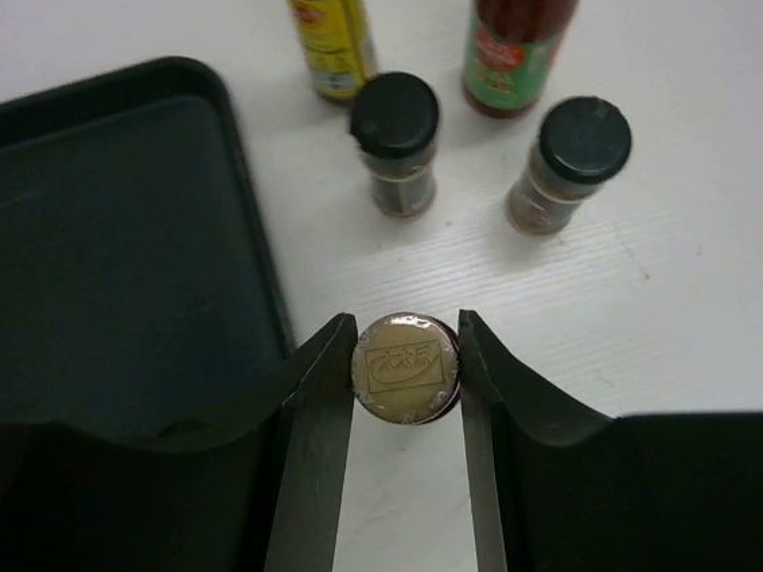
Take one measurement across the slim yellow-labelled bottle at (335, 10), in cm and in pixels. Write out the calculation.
True span ≈ 3.7 cm
Edge pixels: (293, 20), (364, 4)
Span in pixels = √((364 - 293)² + (20 - 4)²) = 73 px
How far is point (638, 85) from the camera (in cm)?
35.0
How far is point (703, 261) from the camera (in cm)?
32.3
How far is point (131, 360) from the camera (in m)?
0.309
